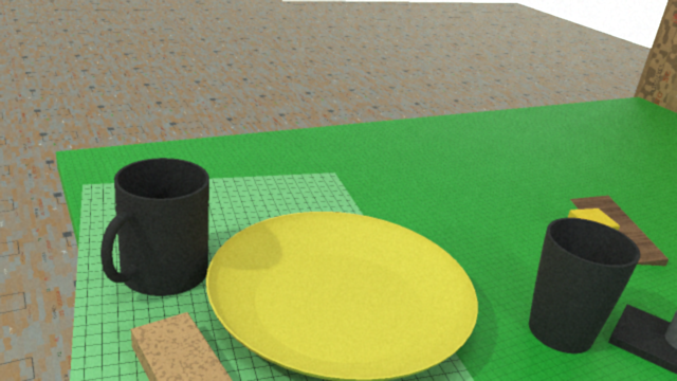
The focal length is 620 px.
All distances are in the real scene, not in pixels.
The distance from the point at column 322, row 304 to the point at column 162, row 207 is 7.0 inches.
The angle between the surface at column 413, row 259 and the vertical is 64°.
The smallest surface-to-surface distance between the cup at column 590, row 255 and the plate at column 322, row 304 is 2.2 inches.
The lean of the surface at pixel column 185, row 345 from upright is 90°.
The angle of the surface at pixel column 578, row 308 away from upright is 6°.
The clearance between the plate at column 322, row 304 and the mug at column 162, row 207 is 0.4 inches.
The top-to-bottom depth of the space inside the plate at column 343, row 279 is 1.1 inches.
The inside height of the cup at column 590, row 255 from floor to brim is 4.1 inches.
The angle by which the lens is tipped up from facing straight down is 62°.
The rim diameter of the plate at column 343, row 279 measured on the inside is 10.0 inches.
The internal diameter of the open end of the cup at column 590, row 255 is 3.0 inches.
